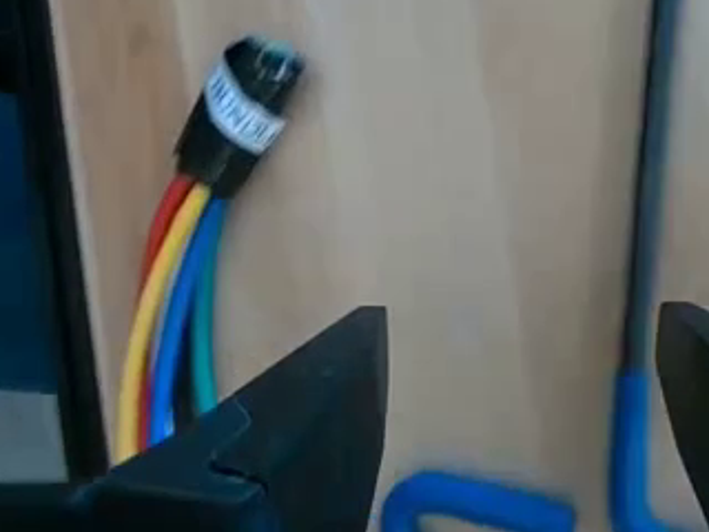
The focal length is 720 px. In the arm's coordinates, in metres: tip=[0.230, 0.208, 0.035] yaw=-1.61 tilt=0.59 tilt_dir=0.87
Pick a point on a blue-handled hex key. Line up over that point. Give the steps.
Blue-handled hex key: at (648, 209)
Going straight down, the gripper lands at: (612, 303)
Offset right in the image ≈ 0.007 m
Offset up in the image ≈ 0.019 m
Image right, in the arm's axes = (cos(yaw), sin(yaw)) = (cos(-1.61), sin(-1.61)) = (-0.039, -0.999)
Image up, in the arm's axes = (-sin(yaw), cos(yaw)) = (0.999, -0.039)
Move = offset right * image right + offset up * image up = 0.007 * (-0.039, -0.999) + 0.019 * (0.999, -0.039) = (0.019, -0.008) m
New position = tip + move = (0.230, 0.208) + (0.019, -0.008) = (0.249, 0.200) m
Length of the move = sqrt(0.019^2 + (-0.008)^2) = 0.021 m
Lined up before the move (within 0.02 m)? 0.021 >= 0.02, so no
